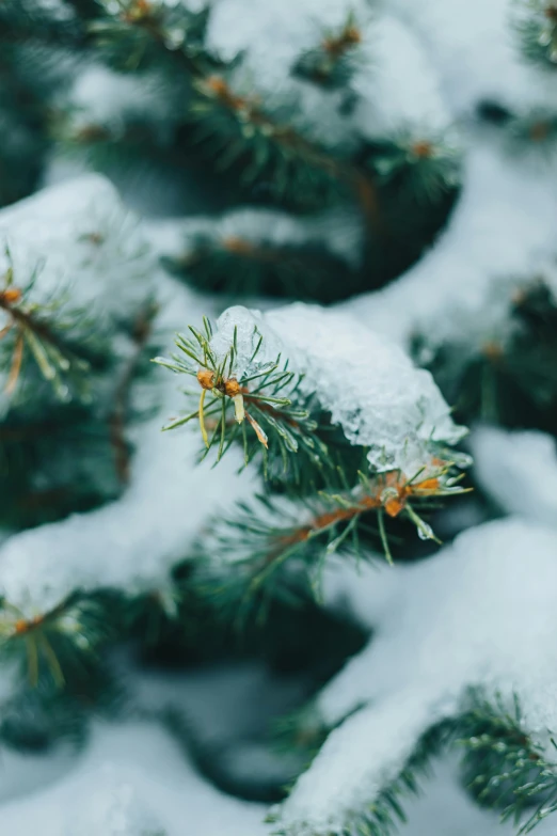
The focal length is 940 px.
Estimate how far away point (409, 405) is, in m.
0.25
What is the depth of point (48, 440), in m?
0.36
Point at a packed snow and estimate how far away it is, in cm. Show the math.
Location: (348, 380)
Endpoints: (231, 308), (455, 442)
Size in the image = sqrt((455 - 231)**2 + (442 - 308)**2) = 261 px
True size ~ 7.0 cm
Depth = focal length * true size / size in the image = 940 * 7.0 / 261 = 25.2 cm
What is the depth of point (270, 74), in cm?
32.2
